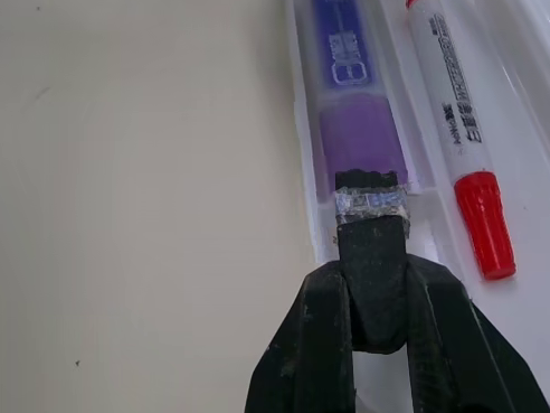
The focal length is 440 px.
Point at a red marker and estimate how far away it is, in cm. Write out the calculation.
Location: (471, 170)
Edges: (441, 139), (479, 127)
Size in the image = sqrt((479 - 441)^2 + (139 - 127)^2) = 40 px
Physical size: about 1.4 cm
Distance = focal length * physical size / size in the image = 440 * 1.4 / 40 = 15.4 cm
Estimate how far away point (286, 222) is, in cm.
15.3
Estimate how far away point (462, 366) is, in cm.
6.4
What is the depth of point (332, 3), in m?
0.18
